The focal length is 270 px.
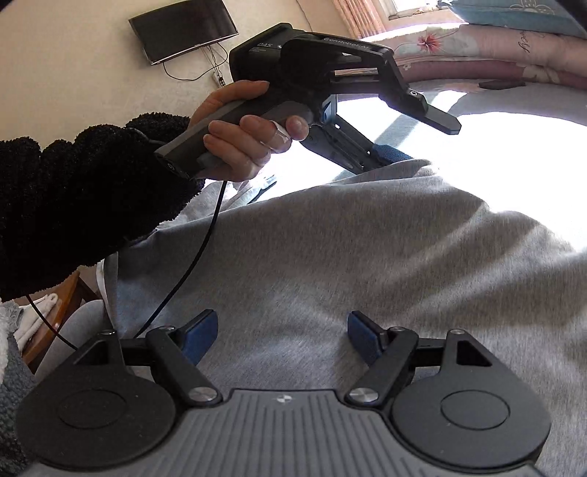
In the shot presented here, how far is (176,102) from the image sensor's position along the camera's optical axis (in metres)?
1.530

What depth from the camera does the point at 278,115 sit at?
176 millimetres

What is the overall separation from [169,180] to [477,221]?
26.0cm

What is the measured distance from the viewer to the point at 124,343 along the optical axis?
83 millimetres

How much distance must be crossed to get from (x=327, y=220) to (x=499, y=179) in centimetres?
18.2

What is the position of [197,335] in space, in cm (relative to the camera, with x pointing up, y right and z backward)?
(-3.6, -3.8, -11.0)

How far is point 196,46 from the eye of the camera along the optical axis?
4.560 feet

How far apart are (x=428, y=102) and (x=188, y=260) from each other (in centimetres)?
54.3

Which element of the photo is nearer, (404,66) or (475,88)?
(475,88)

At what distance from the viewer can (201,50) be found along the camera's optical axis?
149.5 centimetres

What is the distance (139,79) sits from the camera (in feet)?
4.363

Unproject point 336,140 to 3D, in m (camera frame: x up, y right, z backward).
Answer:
(0.095, 0.044, -0.218)

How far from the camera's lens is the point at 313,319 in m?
0.168

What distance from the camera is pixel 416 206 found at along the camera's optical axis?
0.558ft

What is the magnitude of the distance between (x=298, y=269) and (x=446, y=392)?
156mm

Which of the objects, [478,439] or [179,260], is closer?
[478,439]

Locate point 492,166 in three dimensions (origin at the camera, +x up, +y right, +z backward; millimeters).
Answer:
(91, 219, -218)

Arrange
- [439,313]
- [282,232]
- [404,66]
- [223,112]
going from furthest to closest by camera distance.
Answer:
1. [404,66]
2. [282,232]
3. [223,112]
4. [439,313]

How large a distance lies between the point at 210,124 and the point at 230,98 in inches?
1.29

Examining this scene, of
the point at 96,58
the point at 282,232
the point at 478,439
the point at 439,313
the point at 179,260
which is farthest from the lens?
the point at 96,58

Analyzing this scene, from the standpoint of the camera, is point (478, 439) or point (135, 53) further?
point (135, 53)

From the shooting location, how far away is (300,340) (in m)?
0.159

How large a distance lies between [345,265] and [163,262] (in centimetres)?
21.0
